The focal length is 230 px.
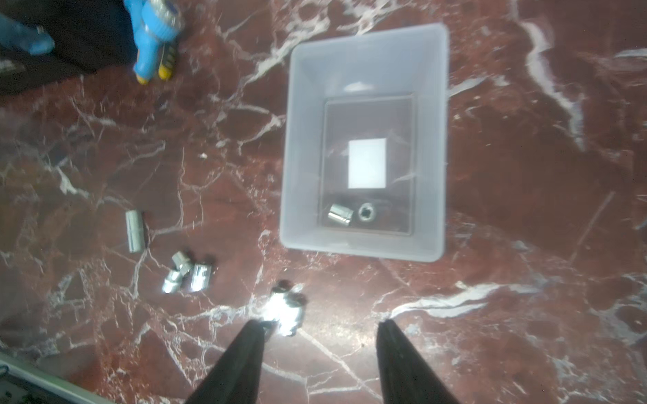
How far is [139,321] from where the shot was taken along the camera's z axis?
0.943 feet

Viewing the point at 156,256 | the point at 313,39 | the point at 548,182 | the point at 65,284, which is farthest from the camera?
the point at 65,284

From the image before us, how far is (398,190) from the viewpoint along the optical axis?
0.221m

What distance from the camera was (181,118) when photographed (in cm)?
29.2

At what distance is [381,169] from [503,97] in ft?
0.384

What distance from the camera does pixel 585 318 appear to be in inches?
7.17

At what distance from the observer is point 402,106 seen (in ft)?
0.736

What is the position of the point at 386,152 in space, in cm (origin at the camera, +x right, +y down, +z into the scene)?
(6.1, -4.5, 22.6)

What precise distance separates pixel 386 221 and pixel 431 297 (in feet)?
0.240

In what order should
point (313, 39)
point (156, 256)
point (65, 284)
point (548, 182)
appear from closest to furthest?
point (548, 182) → point (313, 39) → point (156, 256) → point (65, 284)

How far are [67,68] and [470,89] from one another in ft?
1.711

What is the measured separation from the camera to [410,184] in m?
0.218

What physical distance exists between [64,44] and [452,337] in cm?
52.2

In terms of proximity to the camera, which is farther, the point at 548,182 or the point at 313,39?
the point at 313,39

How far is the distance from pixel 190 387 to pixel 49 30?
1.334ft

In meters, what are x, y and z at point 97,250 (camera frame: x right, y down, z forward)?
(-0.314, 0.063, 0.314)

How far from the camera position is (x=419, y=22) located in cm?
22.7

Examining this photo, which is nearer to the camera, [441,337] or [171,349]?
[441,337]

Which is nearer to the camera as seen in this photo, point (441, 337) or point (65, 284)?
point (441, 337)

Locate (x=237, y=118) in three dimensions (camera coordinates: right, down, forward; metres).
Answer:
(-0.103, -0.092, 0.272)

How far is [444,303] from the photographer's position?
0.206 metres

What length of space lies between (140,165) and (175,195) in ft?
0.241

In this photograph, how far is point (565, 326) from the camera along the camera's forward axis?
0.185 m
